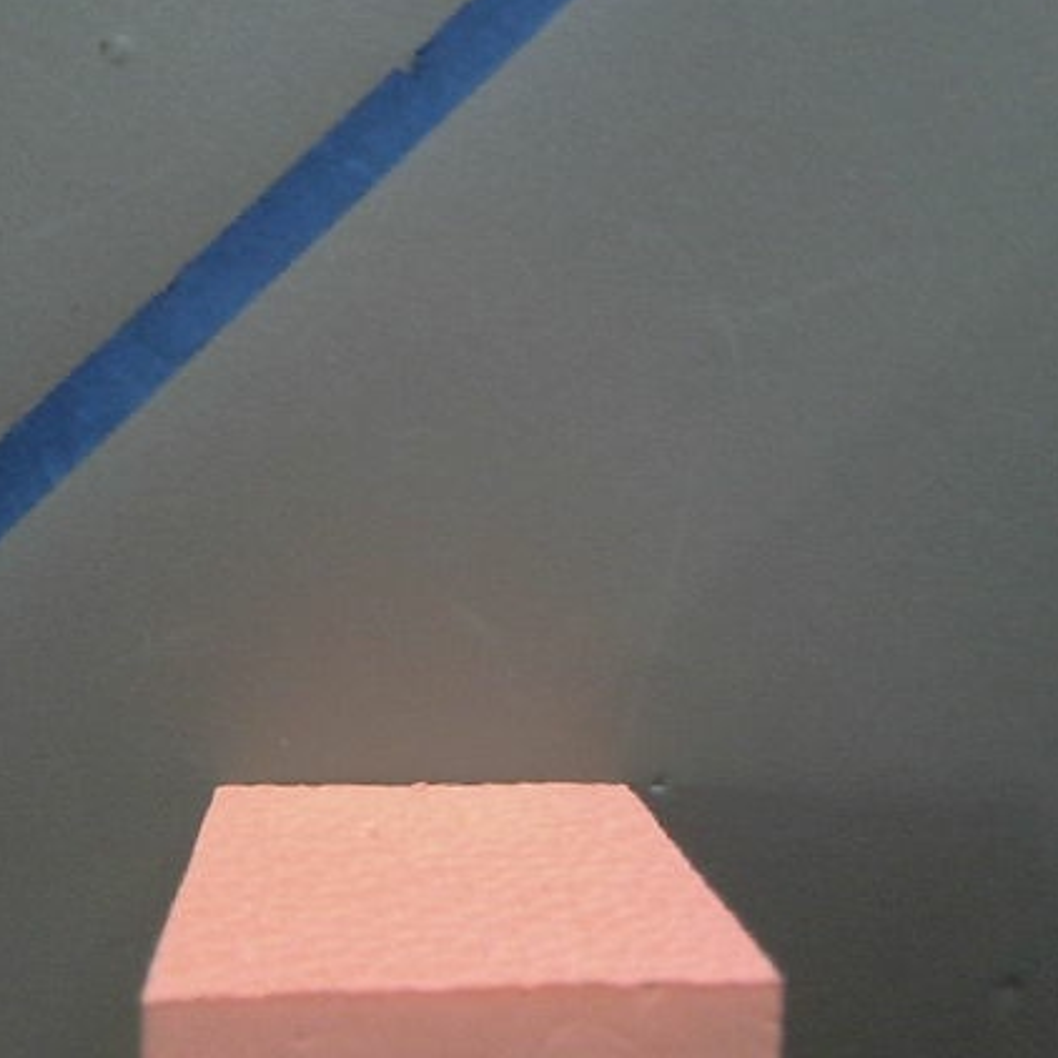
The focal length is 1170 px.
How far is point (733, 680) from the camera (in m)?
0.170
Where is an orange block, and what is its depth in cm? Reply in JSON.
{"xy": [457, 921], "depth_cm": 12.1}
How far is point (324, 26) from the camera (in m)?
0.162
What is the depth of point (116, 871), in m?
0.162
